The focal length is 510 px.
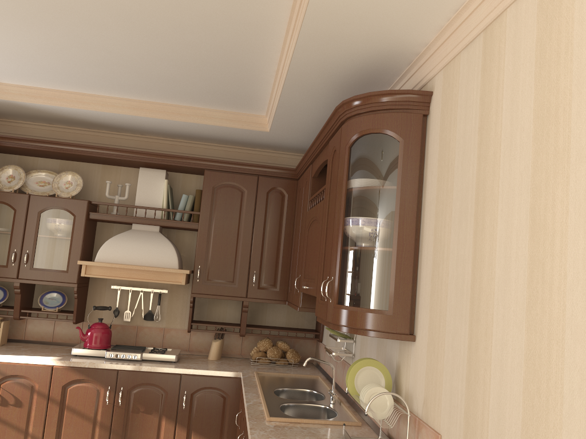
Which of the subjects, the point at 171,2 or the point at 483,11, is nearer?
the point at 483,11

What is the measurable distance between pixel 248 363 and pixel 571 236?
116 inches

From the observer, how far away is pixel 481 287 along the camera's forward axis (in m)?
1.54

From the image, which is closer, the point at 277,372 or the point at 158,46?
the point at 158,46

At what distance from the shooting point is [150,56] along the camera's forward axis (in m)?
2.71

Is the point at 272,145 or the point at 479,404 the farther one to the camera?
the point at 272,145

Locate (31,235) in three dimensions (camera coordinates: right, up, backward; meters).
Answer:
(-1.84, -0.12, -3.58)

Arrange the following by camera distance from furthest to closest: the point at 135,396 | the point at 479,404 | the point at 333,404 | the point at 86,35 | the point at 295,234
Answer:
the point at 295,234, the point at 135,396, the point at 333,404, the point at 86,35, the point at 479,404

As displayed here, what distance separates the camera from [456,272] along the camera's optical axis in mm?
1711

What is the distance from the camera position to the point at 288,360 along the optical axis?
3751mm

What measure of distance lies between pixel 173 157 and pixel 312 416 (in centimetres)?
208

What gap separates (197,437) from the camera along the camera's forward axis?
331 cm

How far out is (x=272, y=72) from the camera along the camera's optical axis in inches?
109

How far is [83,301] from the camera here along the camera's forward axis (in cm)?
379

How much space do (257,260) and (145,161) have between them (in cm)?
110

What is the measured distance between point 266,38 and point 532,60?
1.33m

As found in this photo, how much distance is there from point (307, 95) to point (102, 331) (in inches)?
83.4

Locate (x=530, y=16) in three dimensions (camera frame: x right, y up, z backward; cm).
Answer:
(66, 57, -142)

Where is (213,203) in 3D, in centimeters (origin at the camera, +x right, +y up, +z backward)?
(-59, 12, -377)

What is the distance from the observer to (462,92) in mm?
1811

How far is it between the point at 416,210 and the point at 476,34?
697 mm

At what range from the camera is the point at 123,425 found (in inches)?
128

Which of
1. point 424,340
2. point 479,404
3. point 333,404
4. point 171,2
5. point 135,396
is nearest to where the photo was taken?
point 479,404
